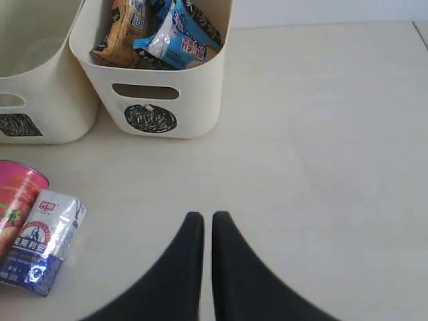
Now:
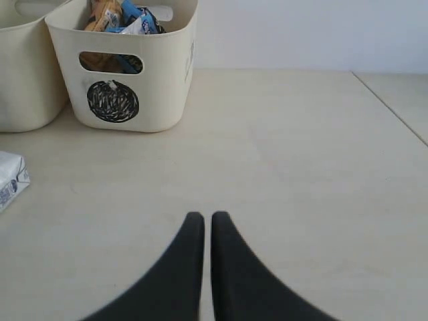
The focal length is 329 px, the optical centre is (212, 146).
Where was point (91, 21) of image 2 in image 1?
[115, 17]
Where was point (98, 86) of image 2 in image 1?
[135, 108]
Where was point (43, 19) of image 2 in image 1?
[67, 44]
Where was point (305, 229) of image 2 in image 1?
[344, 264]
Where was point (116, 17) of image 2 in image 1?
[141, 2]
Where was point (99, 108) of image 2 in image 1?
[137, 123]
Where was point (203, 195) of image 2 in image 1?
[246, 222]
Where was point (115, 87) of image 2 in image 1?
[152, 109]
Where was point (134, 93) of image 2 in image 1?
[171, 113]
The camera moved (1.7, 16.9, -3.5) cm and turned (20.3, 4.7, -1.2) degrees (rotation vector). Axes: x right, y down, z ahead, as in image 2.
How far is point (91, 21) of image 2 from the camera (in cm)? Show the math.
Same point in image 1: (115, 17)
Lens distortion: small
Corrected for the turn = (115, 17) rotated by (-20.3, -4.7, 1.2) degrees = (94, 136)
Shift in y = 136 − 21 = 115 px
Pixels from centre = 136 − 146 = -10 px
Depth = (focal length × move down − pixels from centre × move ahead) ÷ shift = (329 × 16.9 − (-10) × (-3.5)) ÷ 115 = (5560.1 − 35) ÷ 115 = 5525.1 ÷ 115 = 48.0 cm
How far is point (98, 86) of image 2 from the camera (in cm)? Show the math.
Same point in image 1: (135, 108)
Lens distortion: small
Corrected for the turn = (135, 108) rotated by (-20.3, -4.7, 1.2) degrees = (103, 225)
Shift in y = 225 − 86 = 139 px
Pixels from centre = 225 − 146 = 79 px
Depth = (focal length × move down − pixels from centre × move ahead) ÷ shift = (329 × 16.9 − 79 × (-3.5)) ÷ 139 = (5560.1 − (-276.5)) ÷ 139 = 5836.6 ÷ 139 = 42.0 cm
